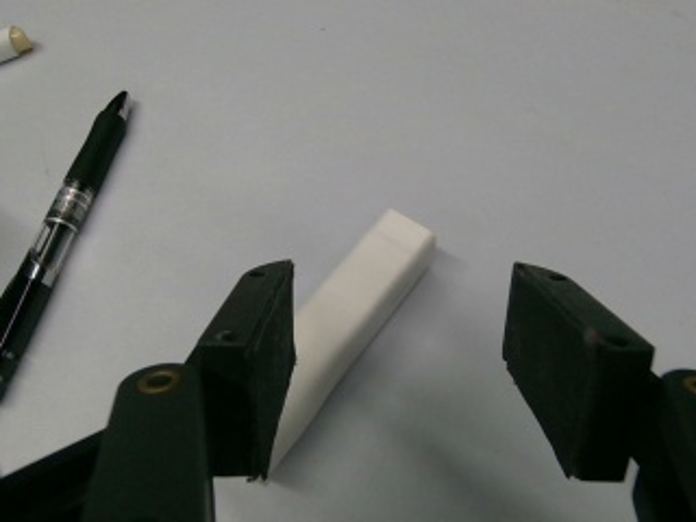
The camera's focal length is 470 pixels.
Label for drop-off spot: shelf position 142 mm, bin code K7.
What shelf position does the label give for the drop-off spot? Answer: The label gives a shelf position of 142 mm.
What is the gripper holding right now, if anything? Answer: The gripper's fingers are open with nothing gripped between them.
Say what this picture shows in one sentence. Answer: A black two-fingered gripper is over a pale surface with a long white block and a black pen on it.
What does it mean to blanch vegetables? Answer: Boil them briefly, then cool them in ice water.
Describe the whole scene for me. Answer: Two black gripper fingers reach in from the bottom of the view, over a plain, pale surface. A long white block lies at an angle, partly hidden behind the left finger, and a black pen with a clear section lies on the left. Part of another white object with a tan end shows in the top left corner.
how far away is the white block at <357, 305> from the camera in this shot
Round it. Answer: 14 centimetres
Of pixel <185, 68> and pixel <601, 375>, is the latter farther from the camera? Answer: nope
